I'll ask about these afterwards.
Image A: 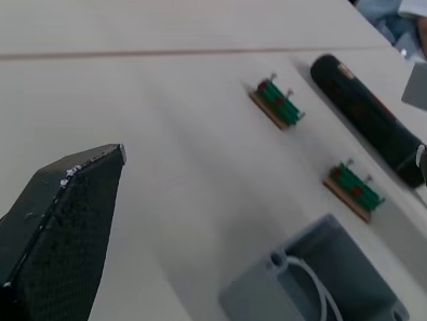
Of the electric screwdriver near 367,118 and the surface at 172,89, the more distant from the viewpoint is the electric screwdriver near 367,118.
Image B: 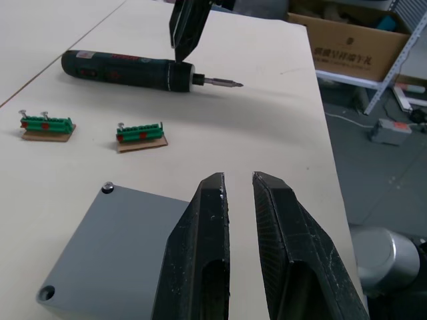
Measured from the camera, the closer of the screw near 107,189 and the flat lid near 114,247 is the flat lid.
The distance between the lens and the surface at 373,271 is 32.4 centimetres.
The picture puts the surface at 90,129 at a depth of 28.5 centimetres.
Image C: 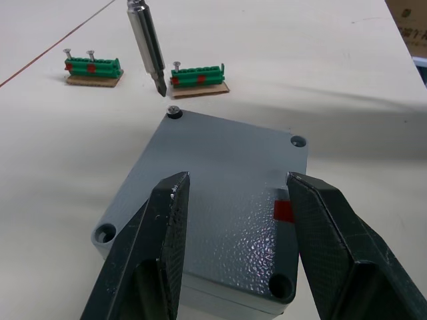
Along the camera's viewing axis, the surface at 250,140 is 12.3 centimetres out.
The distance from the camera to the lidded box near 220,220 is 9.5 centimetres.
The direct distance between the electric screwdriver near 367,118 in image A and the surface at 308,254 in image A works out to 20.9 centimetres.
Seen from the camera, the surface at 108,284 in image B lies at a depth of 13.4 centimetres.
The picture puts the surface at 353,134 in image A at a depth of 42.3 centimetres.
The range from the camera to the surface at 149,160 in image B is 26.5 centimetres.
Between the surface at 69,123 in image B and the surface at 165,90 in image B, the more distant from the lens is the surface at 165,90 in image B.
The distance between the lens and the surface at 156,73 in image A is 32.1 centimetres.
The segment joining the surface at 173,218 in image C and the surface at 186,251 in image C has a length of 2.4 centimetres.
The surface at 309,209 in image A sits 31.5 centimetres from the camera.
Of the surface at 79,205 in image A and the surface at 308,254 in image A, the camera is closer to the surface at 79,205 in image A.
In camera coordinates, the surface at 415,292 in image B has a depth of 30.2 centimetres.
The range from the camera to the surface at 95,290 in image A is 8.6 centimetres.
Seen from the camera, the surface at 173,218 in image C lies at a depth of 6.9 centimetres.
